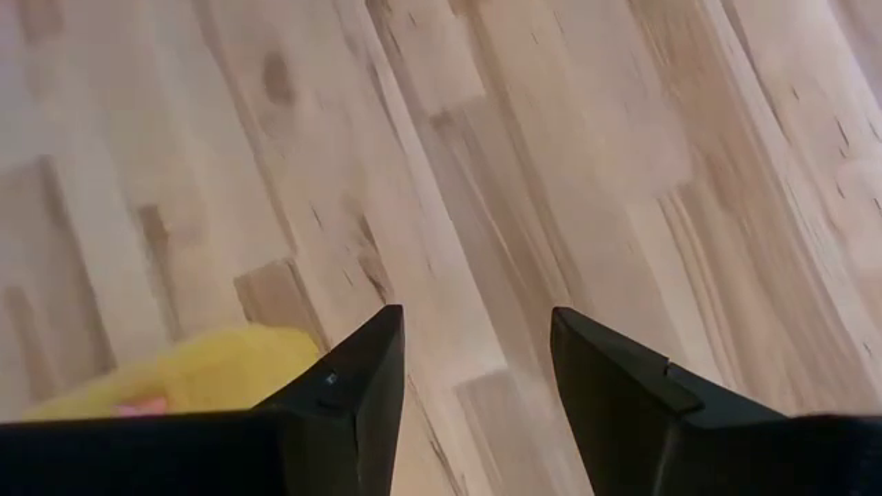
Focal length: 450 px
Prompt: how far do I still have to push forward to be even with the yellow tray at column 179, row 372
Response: roughly 123 mm

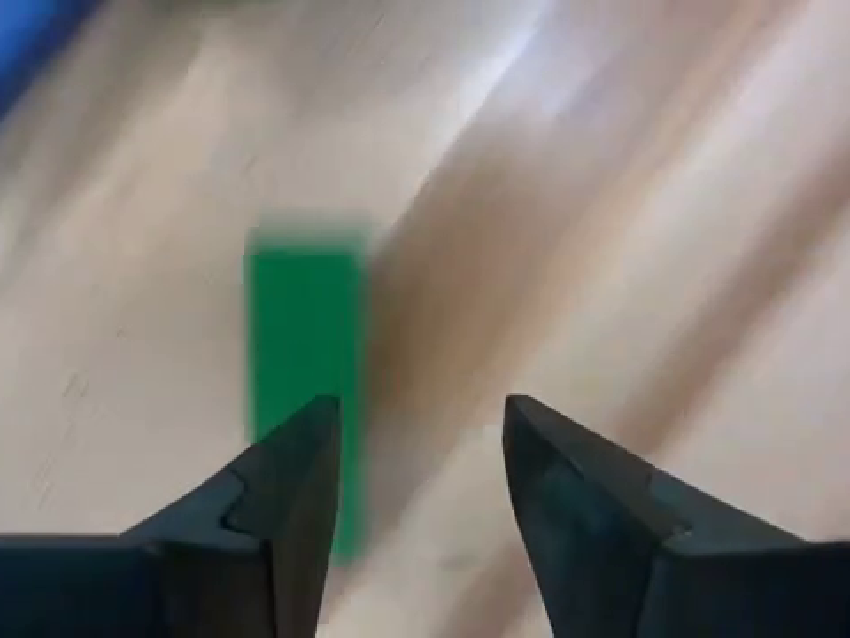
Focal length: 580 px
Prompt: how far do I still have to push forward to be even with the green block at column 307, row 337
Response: roughly 16 mm

